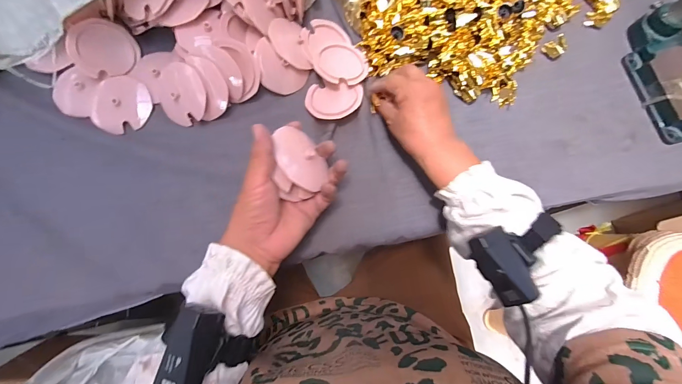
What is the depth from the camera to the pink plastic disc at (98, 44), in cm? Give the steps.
Edge pixels: (65, 48), (140, 48)
Real size across the view ≈ 9.8 cm
Size in the image = 140 - 65 = 75 px
Focal length ≈ 320 px
Distance = focal length × real size / size in the image = 320 × 9.8 / 75 = 41.8 cm
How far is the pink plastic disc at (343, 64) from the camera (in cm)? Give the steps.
Edge pixels: (312, 64), (368, 64)
Real size across the view ≈ 7.6 cm
Size in the image = 368 - 312 = 56 px
Distance = focal length × real size / size in the image = 320 × 7.6 / 56 = 43.4 cm
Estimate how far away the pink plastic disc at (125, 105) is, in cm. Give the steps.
Edge pixels: (92, 105), (153, 105)
Real size across the view ≈ 7.9 cm
Size in the image = 153 - 92 = 61 px
Distance = focal length × real size / size in the image = 320 × 7.9 / 61 = 41.4 cm
